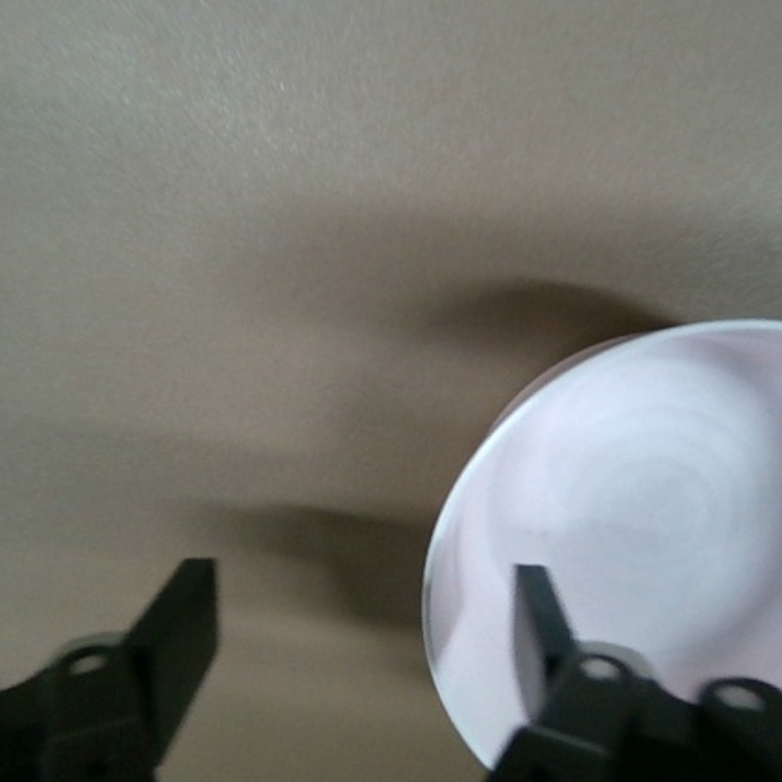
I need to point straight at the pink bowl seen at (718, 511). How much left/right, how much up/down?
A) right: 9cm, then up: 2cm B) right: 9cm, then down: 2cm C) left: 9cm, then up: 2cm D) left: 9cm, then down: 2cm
A
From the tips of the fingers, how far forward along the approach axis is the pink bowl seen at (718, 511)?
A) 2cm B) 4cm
A
